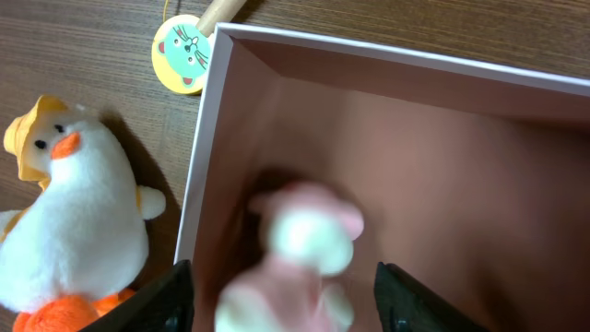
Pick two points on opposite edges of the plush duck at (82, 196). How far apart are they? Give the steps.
Physical size: about 11.6 cm
Edges: (82, 114), (82, 301)
Size in pixels = 301 - 114 = 187 px
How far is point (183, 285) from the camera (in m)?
0.084
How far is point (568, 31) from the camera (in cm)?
16.1
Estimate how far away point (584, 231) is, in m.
0.168
